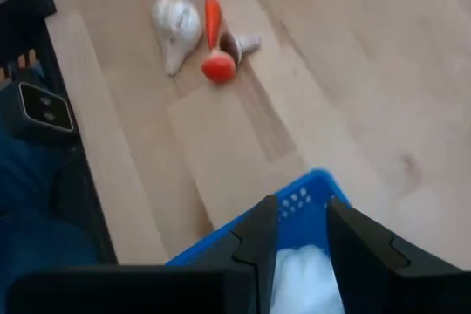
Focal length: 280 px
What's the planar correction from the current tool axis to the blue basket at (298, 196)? 3 mm to the right / 35 mm down
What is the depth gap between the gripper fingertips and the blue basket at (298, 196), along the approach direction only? 73 mm
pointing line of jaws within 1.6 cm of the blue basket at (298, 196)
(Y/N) N
